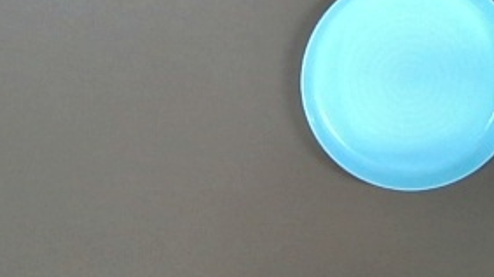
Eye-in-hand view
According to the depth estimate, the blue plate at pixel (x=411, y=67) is 57.1 cm from the camera.
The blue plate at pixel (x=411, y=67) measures 18.6 cm across.
